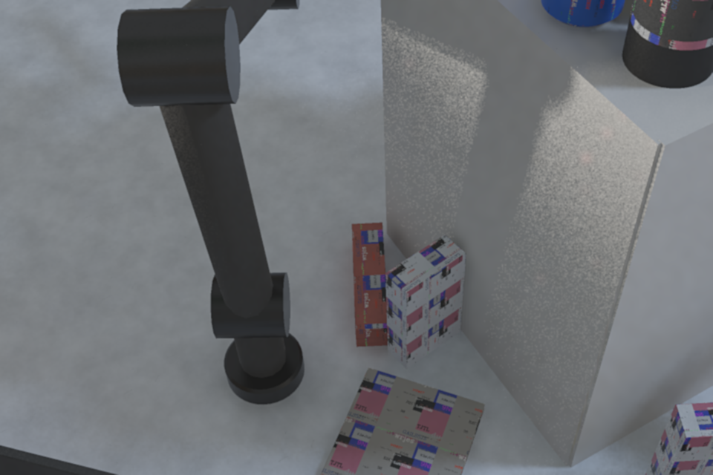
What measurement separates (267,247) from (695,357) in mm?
618

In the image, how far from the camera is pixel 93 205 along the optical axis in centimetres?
147.1

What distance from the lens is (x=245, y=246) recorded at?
989mm

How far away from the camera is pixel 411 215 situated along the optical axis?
4.215 ft

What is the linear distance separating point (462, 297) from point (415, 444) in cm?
19.8

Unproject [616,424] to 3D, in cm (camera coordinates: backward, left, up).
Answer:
(-113.3, -31.0, -22.3)

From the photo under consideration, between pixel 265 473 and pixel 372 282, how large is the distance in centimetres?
29.6

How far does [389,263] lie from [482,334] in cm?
20.5

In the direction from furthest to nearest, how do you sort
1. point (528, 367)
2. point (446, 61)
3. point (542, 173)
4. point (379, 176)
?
point (379, 176), point (528, 367), point (446, 61), point (542, 173)

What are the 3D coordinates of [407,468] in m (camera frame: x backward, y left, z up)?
(-1.155, -0.062, -0.282)

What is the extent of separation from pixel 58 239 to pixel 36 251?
37 millimetres

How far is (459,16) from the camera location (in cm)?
93.8

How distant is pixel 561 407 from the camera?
1.102 m

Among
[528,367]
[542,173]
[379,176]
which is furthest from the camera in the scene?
[379,176]

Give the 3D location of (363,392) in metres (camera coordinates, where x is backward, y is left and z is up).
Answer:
(-1.226, -0.009, -0.200)

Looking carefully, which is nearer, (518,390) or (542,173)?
(542,173)

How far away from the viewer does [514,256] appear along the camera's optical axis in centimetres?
104.9

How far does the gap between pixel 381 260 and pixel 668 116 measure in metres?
0.622

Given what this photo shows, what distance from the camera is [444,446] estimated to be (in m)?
1.172

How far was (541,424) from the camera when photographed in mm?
1175

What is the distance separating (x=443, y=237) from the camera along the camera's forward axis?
117.9cm

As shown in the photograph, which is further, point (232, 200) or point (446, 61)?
point (446, 61)

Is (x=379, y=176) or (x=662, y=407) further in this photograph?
(x=379, y=176)
